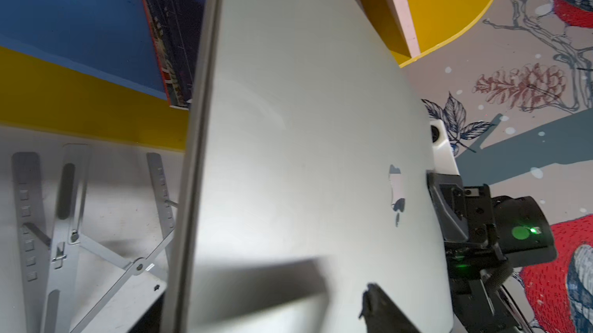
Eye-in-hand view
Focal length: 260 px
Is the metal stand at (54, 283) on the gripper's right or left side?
left

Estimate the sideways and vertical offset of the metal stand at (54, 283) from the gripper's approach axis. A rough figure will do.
left by 20 centimeters, then down by 12 centimeters

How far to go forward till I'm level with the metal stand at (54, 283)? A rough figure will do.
10 centimeters

